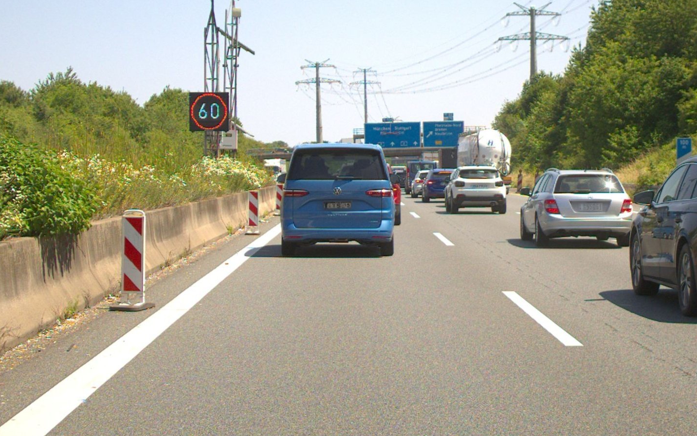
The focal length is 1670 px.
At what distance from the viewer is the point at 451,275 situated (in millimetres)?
22832

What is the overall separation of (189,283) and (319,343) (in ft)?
23.2

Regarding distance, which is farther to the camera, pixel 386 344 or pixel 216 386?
pixel 386 344

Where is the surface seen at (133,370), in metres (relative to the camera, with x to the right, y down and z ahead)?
(-1.58, 1.11, 12.29)

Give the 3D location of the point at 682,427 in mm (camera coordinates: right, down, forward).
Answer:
(1929, 1203, 9647)

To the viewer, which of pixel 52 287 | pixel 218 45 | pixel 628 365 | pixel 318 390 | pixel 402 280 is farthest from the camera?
pixel 218 45

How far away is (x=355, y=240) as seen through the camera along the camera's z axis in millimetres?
27926

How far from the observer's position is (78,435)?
935 centimetres

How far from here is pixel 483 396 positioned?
10.9m

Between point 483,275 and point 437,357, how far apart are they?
9.62 metres

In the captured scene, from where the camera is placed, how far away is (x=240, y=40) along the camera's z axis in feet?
172

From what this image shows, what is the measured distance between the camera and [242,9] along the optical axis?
52541mm

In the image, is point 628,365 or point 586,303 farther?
point 586,303

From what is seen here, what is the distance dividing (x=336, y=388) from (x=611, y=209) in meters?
19.3

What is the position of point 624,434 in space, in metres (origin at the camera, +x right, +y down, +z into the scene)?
(1.55, 1.21, 9.35)

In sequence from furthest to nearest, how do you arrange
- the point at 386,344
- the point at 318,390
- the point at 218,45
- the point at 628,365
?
the point at 218,45 > the point at 386,344 > the point at 628,365 > the point at 318,390

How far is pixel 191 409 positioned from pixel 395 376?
2.05 metres

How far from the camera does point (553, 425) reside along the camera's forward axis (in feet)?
31.9

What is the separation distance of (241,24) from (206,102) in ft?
19.0

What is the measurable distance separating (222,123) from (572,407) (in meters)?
37.6

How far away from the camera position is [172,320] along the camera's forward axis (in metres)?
16.1

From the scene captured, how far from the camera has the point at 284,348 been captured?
45.4 ft

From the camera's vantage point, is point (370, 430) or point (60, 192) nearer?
point (370, 430)
